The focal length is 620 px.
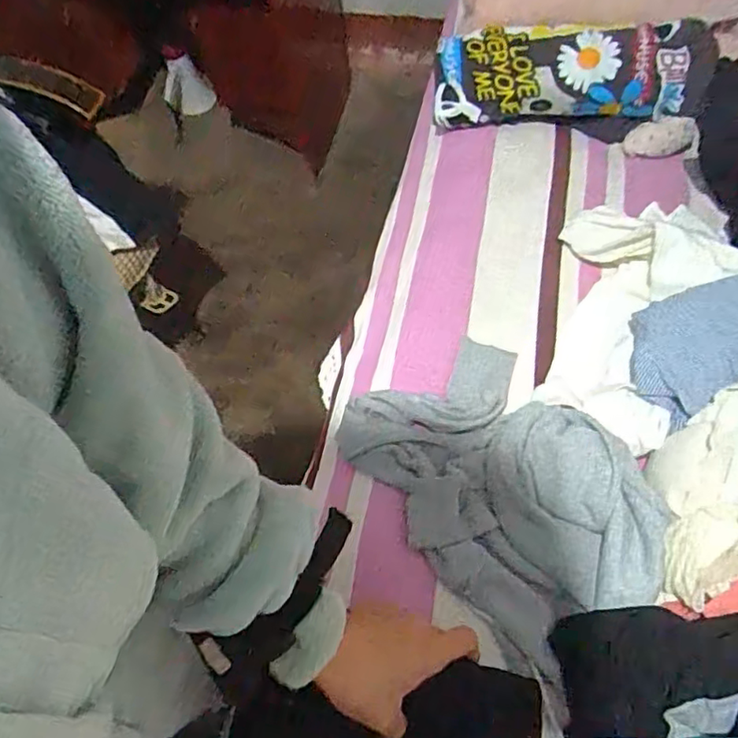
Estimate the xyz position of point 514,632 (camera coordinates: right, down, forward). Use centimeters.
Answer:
(13.7, 24.8, 57.8)

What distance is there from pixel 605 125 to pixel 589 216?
189mm

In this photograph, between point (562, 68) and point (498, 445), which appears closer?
point (498, 445)

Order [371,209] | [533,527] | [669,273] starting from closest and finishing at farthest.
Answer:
1. [533,527]
2. [669,273]
3. [371,209]

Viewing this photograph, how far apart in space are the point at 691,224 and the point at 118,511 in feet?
2.535

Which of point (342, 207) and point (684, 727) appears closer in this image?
point (684, 727)

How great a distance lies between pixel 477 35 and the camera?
0.897 metres

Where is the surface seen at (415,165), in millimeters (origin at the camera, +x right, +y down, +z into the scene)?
(70, -305, 936)

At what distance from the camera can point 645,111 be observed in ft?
2.859

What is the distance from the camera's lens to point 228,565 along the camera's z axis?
1.155 feet

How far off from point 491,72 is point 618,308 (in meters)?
0.387

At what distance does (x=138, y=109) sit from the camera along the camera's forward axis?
1.922 m

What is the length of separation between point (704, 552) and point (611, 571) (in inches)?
3.12

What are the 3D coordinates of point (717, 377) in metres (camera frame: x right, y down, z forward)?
(0.357, 0.009, 0.635)

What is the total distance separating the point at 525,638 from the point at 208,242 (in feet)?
4.523

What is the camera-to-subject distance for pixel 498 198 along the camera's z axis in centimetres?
85.4

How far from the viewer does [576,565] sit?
57.8 centimetres

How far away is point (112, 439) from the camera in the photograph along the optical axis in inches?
11.62

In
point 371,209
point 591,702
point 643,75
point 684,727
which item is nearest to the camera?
point 684,727

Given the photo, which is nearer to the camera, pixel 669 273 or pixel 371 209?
pixel 669 273

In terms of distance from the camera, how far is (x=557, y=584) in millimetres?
579

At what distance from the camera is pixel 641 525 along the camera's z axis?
56.6cm

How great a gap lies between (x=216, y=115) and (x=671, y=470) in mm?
1631
